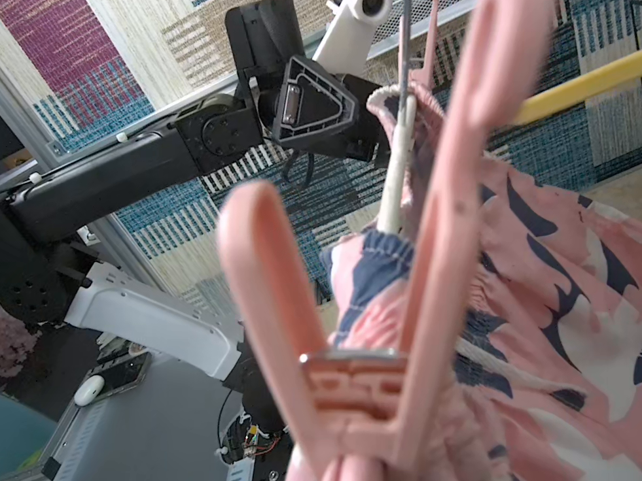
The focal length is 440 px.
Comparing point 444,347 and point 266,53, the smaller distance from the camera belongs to point 444,347.
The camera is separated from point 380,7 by 14.7 in.
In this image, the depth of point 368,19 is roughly 14.6 in.
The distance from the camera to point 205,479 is 25.2 in.
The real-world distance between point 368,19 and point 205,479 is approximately 23.6 in.
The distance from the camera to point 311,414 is 2.9 in.
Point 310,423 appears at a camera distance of 2.9 in.
